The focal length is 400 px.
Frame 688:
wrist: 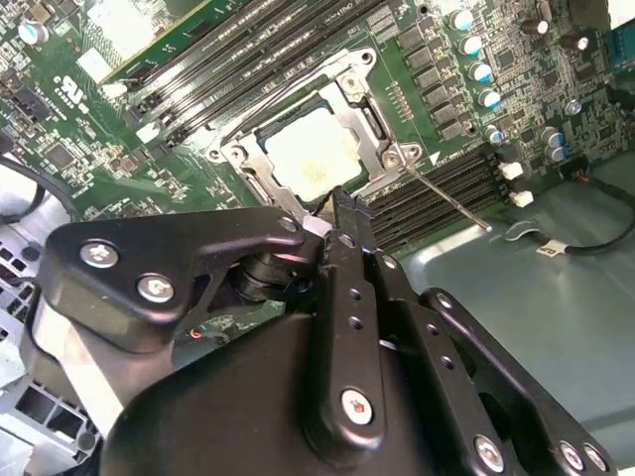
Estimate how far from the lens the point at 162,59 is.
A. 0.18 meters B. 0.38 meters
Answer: A
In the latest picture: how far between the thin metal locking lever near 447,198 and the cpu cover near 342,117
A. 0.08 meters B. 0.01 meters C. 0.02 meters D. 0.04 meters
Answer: A
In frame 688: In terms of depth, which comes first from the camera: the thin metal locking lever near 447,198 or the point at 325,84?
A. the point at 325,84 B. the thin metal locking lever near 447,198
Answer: A
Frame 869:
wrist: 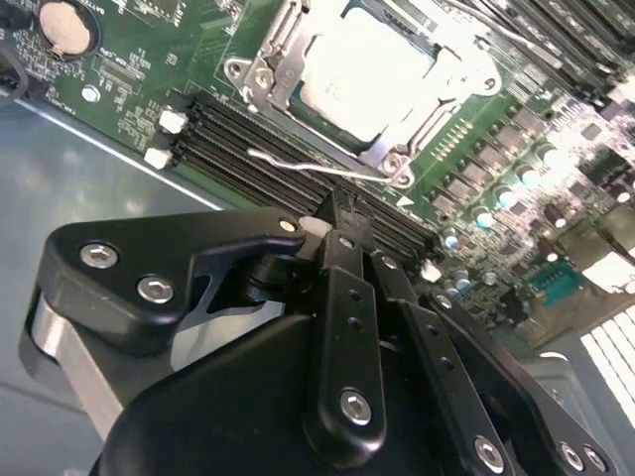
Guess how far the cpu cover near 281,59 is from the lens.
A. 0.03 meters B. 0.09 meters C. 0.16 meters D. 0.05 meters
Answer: C
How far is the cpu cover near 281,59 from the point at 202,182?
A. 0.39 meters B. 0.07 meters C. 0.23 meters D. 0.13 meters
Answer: B
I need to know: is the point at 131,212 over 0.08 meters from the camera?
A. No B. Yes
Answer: B
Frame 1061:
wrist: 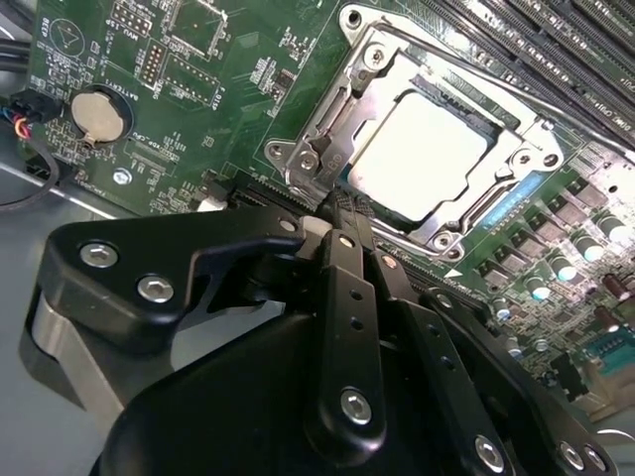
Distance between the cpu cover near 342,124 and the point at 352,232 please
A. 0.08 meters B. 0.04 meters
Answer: B
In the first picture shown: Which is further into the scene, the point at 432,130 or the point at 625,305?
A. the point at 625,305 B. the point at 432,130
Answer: B
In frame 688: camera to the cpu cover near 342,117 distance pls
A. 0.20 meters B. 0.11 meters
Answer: A
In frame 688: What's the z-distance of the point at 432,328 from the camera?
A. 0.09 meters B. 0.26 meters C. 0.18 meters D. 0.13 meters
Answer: A
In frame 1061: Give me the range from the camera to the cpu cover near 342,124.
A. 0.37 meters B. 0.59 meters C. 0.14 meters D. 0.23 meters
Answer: C
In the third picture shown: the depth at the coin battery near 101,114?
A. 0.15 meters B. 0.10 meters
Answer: A
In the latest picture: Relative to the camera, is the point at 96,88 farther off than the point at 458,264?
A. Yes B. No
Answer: B
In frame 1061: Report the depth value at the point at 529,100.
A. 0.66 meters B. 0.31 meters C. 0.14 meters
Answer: C
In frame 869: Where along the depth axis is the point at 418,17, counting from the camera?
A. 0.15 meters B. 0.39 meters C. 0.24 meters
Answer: A
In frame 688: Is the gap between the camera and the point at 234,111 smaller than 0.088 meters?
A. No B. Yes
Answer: A
